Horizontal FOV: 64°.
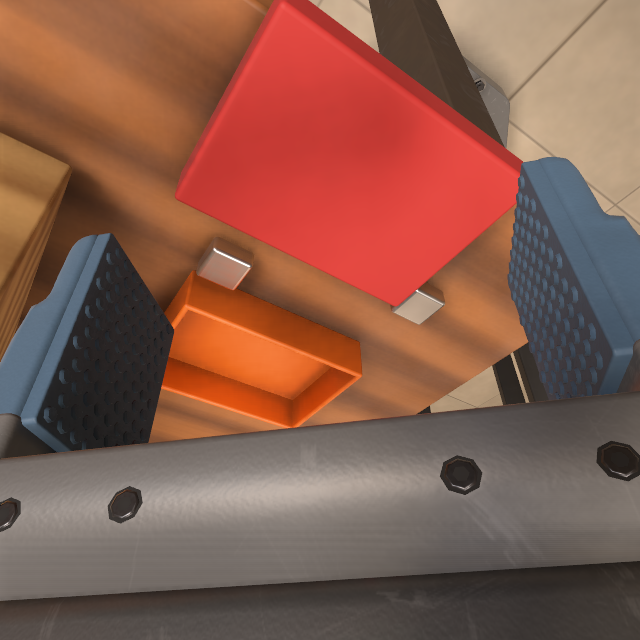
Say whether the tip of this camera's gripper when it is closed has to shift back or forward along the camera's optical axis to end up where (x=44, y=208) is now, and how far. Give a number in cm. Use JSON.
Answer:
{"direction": "forward", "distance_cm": 4.2}

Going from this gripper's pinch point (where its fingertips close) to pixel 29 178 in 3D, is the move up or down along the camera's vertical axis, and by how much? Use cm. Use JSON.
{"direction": "up", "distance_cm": 3.3}

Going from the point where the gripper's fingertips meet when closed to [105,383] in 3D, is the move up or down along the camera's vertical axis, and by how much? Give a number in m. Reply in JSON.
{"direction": "down", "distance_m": 0.030}

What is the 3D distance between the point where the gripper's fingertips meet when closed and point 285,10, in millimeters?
73

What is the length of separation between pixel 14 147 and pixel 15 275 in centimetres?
5.3

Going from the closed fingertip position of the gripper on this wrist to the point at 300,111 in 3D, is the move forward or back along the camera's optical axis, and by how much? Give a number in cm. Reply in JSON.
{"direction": "forward", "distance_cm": 3.6}

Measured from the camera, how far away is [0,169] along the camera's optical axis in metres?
0.171

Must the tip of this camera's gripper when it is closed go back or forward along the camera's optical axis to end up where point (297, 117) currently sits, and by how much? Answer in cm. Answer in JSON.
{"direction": "forward", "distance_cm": 3.7}

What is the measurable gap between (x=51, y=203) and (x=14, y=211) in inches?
0.54

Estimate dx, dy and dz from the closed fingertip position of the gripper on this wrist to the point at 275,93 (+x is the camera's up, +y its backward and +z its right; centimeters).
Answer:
(5.6, -3.1, -1.4)

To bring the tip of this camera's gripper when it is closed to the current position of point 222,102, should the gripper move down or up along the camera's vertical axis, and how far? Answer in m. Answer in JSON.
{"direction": "up", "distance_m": 0.057}

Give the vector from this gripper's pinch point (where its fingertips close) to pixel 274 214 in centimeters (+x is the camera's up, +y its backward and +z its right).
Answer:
(2.5, -6.6, -1.8)

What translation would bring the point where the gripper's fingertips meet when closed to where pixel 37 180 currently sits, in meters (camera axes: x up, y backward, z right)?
(0.033, -0.047, -0.098)

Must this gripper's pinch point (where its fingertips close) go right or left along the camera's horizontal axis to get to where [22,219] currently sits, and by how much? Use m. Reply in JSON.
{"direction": "left", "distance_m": 0.096}

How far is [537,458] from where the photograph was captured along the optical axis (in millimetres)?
60

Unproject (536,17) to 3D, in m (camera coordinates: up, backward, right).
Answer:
(0.526, -0.889, 0.376)

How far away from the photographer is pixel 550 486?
0.191 ft

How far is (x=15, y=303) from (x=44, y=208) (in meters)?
0.047

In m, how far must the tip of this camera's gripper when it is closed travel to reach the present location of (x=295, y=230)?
0.076

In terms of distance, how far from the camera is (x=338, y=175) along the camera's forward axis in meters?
0.184
